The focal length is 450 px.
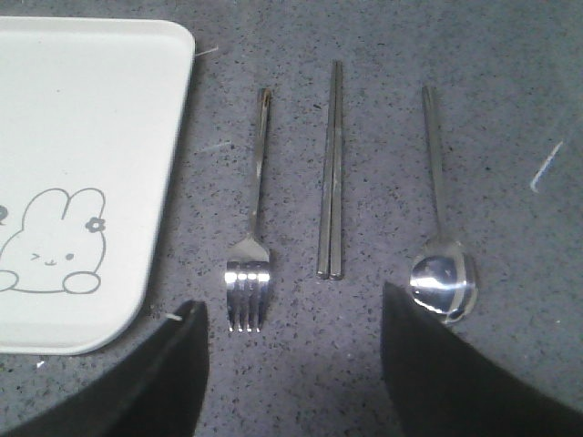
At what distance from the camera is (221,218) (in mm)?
279

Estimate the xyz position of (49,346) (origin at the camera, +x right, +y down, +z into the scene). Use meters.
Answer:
(-0.122, 0.070, 0.230)

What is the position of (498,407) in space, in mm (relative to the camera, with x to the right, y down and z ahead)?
(31, 29, 66)

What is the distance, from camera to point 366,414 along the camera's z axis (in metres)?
0.218

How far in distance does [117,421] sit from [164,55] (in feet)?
1.116

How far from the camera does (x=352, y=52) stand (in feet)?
1.205

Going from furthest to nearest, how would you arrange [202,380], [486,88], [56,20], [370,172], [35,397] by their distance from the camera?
[56,20] → [486,88] → [370,172] → [35,397] → [202,380]

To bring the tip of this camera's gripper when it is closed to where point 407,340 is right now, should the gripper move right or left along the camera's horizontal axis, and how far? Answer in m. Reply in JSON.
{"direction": "right", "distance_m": 0.022}

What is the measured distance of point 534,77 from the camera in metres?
0.351

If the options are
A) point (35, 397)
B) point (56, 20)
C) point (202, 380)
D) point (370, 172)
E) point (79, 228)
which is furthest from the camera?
point (56, 20)

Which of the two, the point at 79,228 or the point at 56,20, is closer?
the point at 79,228

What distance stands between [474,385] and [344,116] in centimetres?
27.2

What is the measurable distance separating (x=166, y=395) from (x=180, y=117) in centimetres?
25.8

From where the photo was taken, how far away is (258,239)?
0.270m

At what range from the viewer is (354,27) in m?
0.385

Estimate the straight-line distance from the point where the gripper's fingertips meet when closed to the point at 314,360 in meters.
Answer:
0.125

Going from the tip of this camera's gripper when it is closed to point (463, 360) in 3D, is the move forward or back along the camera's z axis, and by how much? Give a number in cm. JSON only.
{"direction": "back", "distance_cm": 3.6}

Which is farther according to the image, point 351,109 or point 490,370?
point 351,109

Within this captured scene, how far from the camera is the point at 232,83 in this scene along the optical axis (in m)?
0.346

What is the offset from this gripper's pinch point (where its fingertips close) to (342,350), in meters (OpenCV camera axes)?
(0.025, 0.043, 0.119)

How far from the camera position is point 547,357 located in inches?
9.20

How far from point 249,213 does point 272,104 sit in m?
0.098

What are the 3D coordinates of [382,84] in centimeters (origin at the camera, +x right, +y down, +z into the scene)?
(7.2, -9.5, 34.6)

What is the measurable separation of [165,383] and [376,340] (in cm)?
17.6

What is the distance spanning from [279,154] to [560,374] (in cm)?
20.4

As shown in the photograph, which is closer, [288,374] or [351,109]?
[288,374]

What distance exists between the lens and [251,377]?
228 mm
